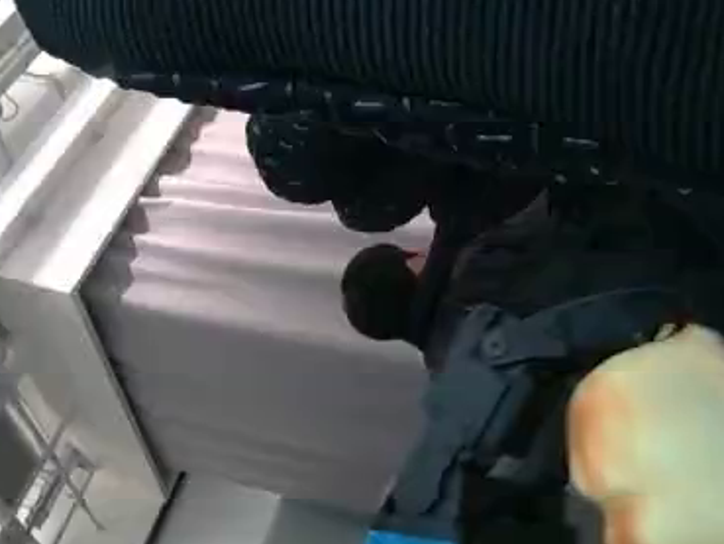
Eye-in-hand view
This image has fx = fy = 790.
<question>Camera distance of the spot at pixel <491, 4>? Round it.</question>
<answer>Approximately 9cm.</answer>
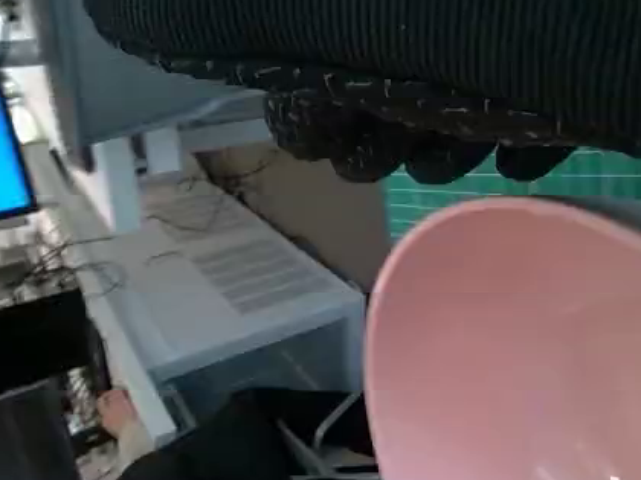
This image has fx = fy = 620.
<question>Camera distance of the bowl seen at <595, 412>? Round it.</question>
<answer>Approximately 15cm.</answer>
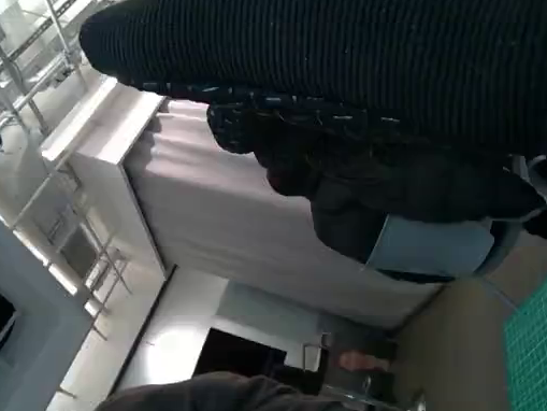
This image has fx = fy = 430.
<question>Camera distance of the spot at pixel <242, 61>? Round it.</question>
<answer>Approximately 7cm.</answer>
